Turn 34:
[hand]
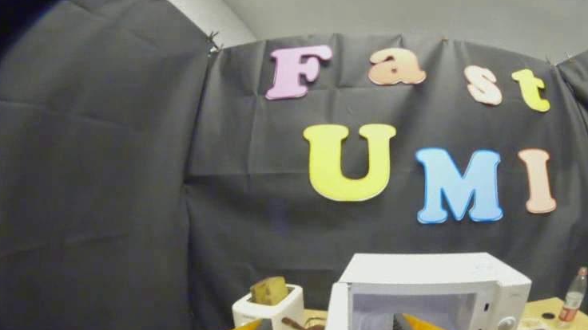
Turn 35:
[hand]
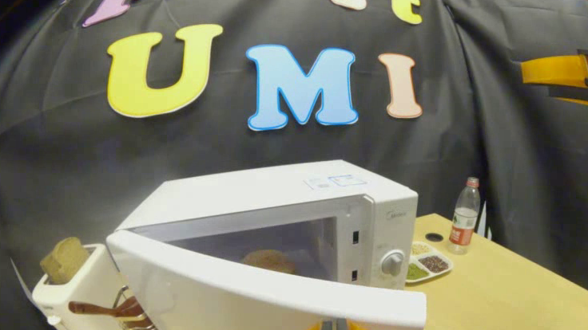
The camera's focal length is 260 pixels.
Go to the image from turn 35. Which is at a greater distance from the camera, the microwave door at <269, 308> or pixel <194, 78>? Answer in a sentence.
Checking the microwave door at <269, 308> against pixel <194, 78>, the farther from the camera turns out to be pixel <194, 78>.

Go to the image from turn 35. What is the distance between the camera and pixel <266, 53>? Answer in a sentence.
The depth of pixel <266, 53> is 74.0 cm.

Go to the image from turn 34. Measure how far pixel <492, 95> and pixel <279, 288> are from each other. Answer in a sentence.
Pixel <279, 288> lies at a distance from pixel <492, 95> of about 127.1 cm.

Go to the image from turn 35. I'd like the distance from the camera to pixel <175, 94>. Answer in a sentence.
From where the picture was taken, pixel <175, 94> is about 64.7 cm away.

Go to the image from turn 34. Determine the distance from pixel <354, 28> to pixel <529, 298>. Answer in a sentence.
In the real scene, pixel <354, 28> and pixel <529, 298> are separated by 315.3 cm, point to point.

